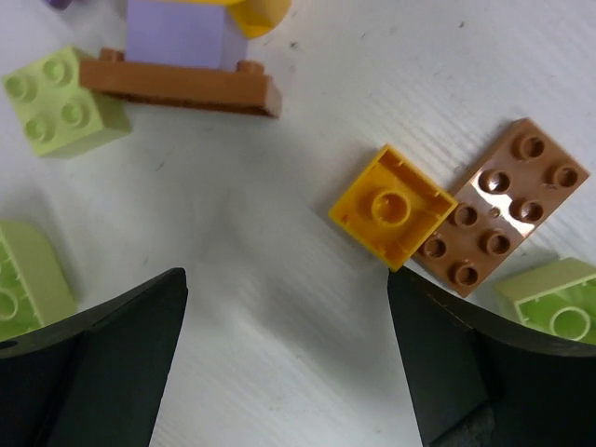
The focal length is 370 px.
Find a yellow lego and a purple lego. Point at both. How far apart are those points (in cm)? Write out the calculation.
Yellow lego: at (394, 207), depth: about 12.8 cm
Purple lego: at (170, 33), depth: about 11.4 cm
Offset in the image plane: about 9.1 cm
Depth offset = 12.8 - 11.4 = 1.4 cm
Straight-line distance = sqrt(offset in the image plane^2 + depth offset^2) = sqrt(9.1^2 + 1.4^2) = 9.2 cm
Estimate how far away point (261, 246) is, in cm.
15.5
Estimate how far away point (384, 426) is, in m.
0.163
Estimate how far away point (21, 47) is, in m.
0.151
